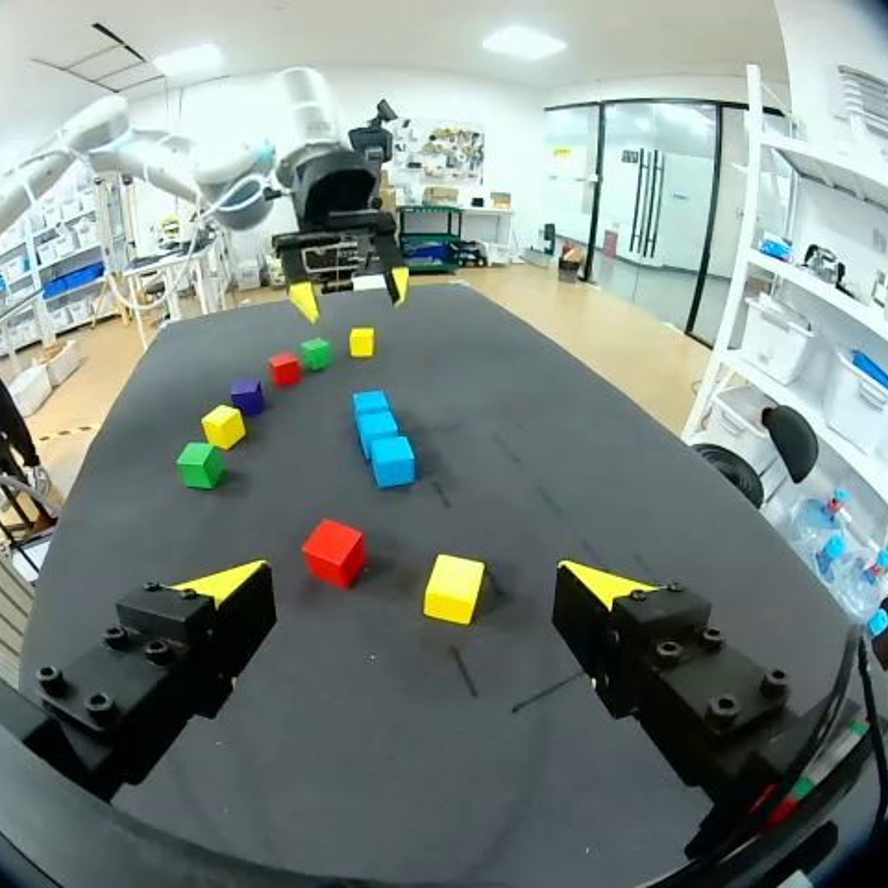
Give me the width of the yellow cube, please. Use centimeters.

3 cm

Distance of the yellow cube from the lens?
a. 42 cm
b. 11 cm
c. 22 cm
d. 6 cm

c. 22 cm

